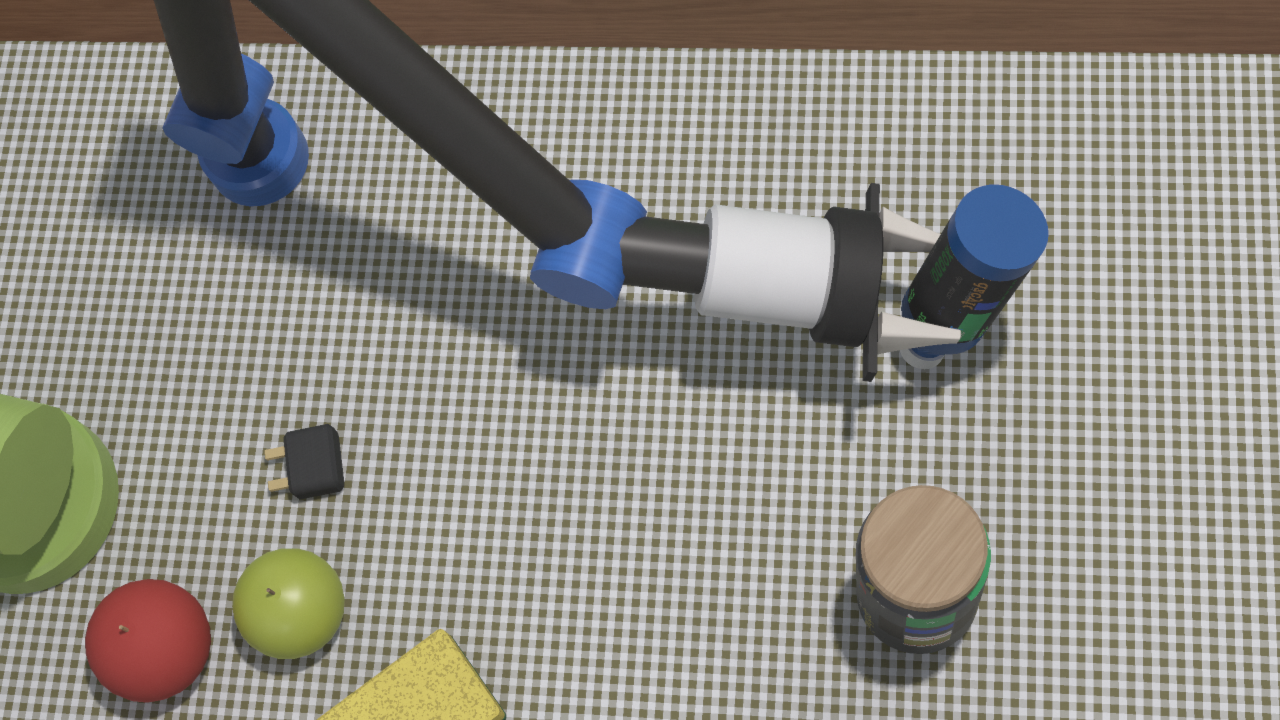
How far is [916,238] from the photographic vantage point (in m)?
1.118

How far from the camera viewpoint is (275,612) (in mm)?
1127

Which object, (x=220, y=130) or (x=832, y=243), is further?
(x=220, y=130)

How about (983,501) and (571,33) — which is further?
(571,33)

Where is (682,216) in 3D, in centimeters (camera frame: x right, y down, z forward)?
(2.9, -9.9, 125.0)

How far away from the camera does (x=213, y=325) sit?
4.150 feet

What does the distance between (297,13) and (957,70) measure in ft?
1.656

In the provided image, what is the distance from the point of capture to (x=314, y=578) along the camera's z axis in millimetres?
1139

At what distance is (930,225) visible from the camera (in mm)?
1227

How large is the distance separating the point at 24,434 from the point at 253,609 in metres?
0.175

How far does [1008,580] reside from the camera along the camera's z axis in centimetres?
114.4

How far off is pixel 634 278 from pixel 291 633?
308mm

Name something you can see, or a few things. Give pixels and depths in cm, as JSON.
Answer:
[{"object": "jar", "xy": [921, 568], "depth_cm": 101.1}, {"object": "bottle", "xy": [974, 268], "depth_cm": 103.9}]

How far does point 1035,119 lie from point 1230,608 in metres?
0.352

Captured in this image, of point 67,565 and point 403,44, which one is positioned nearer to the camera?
point 403,44

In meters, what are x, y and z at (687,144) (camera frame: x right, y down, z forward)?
(0.033, -0.150, 1.267)

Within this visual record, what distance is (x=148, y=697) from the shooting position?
1140 millimetres

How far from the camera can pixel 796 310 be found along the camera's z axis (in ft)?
3.557
